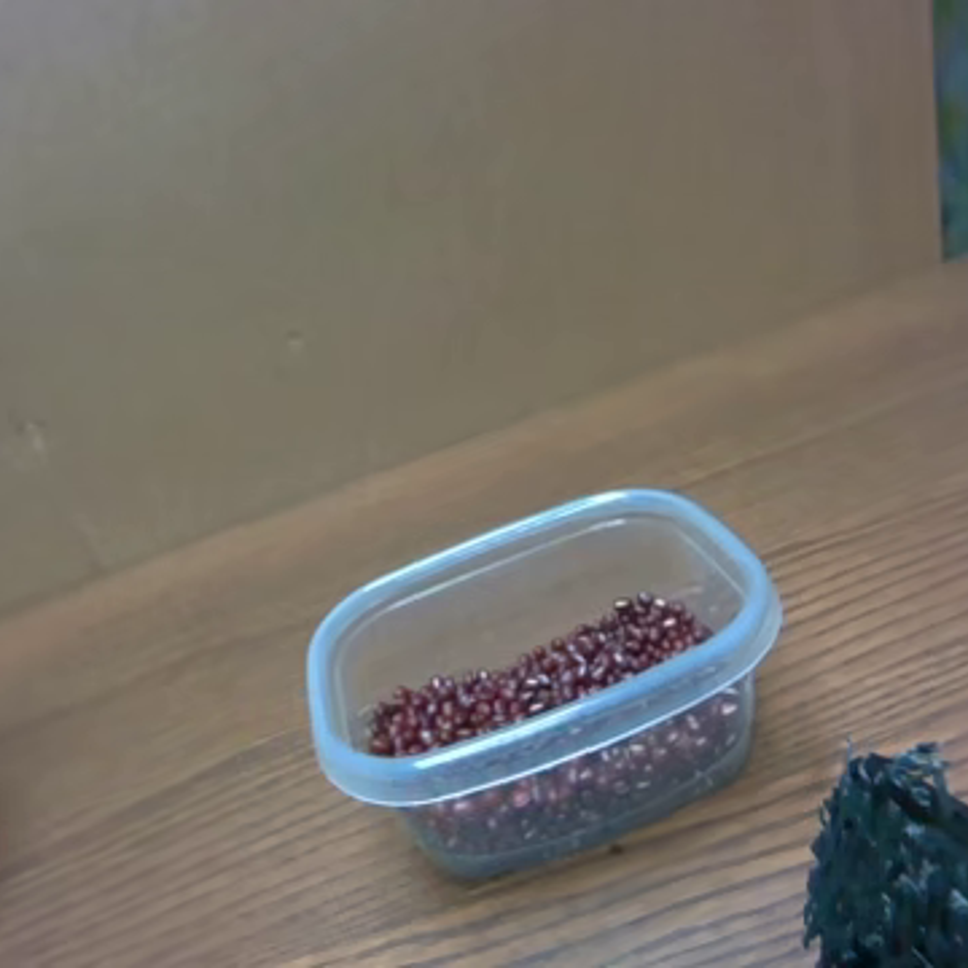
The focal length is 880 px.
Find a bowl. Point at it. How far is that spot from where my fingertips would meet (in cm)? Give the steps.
Where the fingertips would meet: pixel (408, 800), depth ≈ 9.5 cm
Bowl: pixel (509, 797), depth ≈ 27.9 cm
Forward = object depth - fingertip depth = 27.9 - 9.5 = 18.4 cm
Right of the fingertips ≈ 3.2 cm
Down from the fingertips ≈ 6.7 cm
Distance = √(forward² + right² + down²) = √(18.4² + 3.2² + 6.7²) = 19.8 cm
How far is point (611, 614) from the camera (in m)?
0.37
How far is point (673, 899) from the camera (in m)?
0.28
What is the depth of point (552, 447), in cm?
59.0
